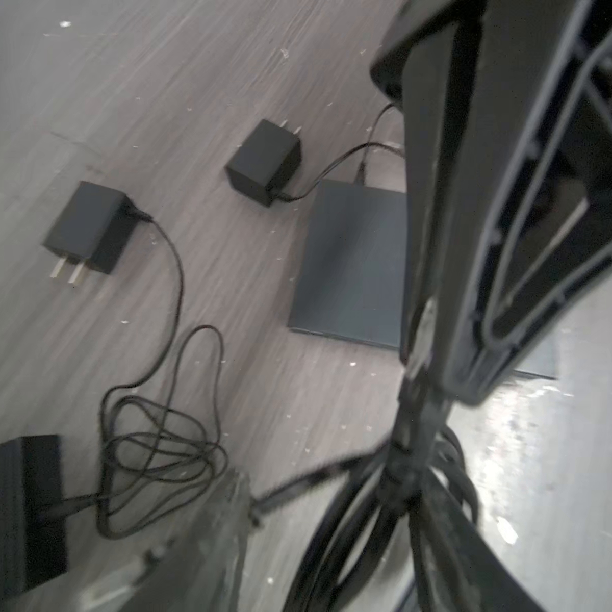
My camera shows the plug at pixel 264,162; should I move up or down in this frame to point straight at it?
Up

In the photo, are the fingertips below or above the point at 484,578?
Above

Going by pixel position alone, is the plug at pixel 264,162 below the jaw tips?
No

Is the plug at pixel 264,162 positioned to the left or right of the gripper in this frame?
Left

